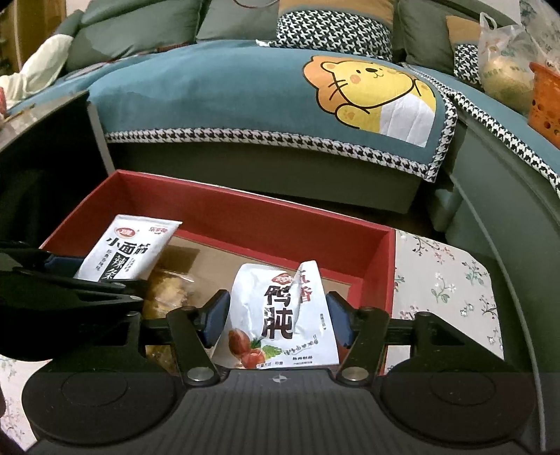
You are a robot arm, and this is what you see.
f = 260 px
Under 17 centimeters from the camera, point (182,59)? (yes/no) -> No.
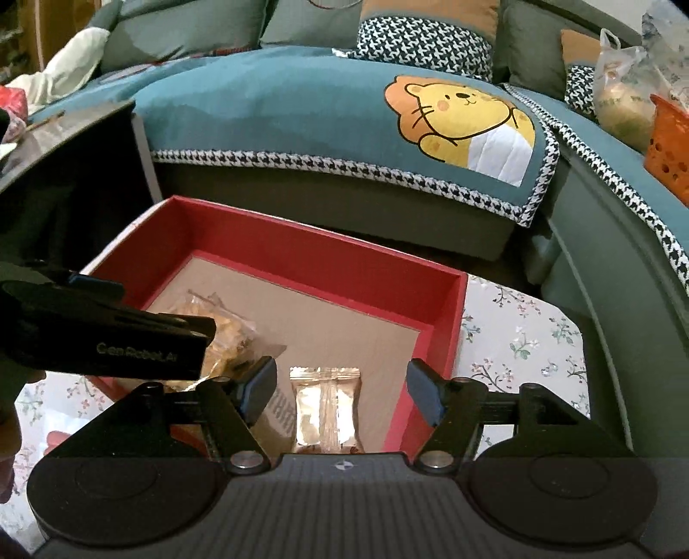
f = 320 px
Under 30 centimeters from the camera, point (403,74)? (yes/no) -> No.
